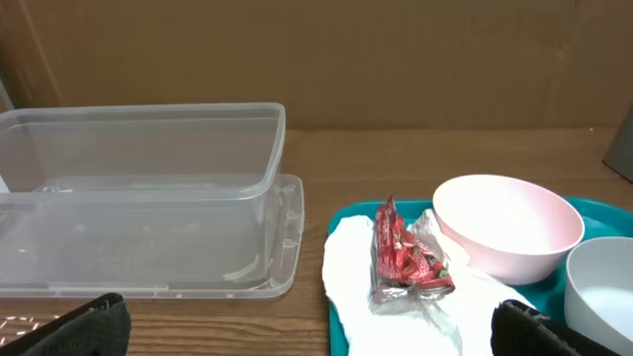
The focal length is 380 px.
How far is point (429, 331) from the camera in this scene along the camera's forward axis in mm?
267

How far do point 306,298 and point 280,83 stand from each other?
1.219 ft

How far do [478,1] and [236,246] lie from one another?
46.0cm

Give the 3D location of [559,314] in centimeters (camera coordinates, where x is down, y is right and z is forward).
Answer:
(10.4, 18.6, 28.9)

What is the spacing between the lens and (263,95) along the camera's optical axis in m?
0.602

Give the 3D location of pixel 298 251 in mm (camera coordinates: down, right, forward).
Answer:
(69, -17, 360)

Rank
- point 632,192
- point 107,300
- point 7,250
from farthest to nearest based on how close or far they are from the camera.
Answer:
point 632,192
point 7,250
point 107,300

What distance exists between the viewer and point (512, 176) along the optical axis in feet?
1.571

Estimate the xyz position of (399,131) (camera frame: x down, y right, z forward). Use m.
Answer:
(-0.073, 0.130, 0.606)

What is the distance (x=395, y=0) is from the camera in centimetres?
51.9

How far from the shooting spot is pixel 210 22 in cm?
54.9

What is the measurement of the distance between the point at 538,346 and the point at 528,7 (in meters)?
0.569

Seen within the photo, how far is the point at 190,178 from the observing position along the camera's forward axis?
1.534 feet

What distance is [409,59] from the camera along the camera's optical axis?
1.836 ft

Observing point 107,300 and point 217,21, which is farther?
point 217,21

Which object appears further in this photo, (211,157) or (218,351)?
(211,157)

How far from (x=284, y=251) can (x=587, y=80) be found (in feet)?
1.735

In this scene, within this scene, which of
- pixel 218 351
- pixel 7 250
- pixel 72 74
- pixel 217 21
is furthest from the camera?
pixel 72 74

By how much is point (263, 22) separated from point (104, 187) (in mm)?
310

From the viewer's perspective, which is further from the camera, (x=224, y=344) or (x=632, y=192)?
(x=632, y=192)

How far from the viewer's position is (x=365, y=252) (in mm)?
329

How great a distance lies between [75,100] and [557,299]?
2.344ft

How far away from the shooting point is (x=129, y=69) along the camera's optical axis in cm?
59.4
